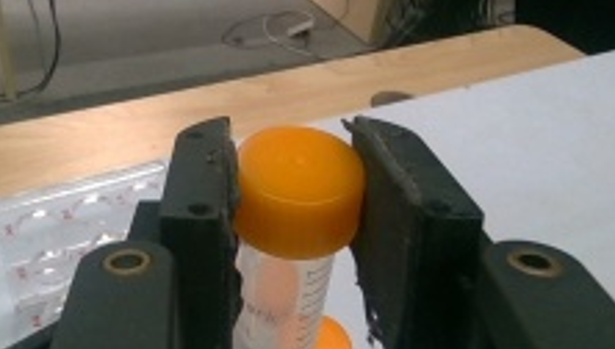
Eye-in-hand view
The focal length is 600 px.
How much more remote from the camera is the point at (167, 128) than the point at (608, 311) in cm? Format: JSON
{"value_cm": 38.1}
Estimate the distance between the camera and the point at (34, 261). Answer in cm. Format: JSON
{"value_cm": 22.5}
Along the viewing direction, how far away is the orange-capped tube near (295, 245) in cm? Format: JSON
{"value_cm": 9.6}
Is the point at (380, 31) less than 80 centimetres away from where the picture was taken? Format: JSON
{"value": false}
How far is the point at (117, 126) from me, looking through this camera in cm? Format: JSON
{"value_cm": 44.2}
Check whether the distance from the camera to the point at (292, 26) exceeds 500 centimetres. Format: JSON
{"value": false}
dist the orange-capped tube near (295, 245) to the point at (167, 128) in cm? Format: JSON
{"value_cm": 37.1}
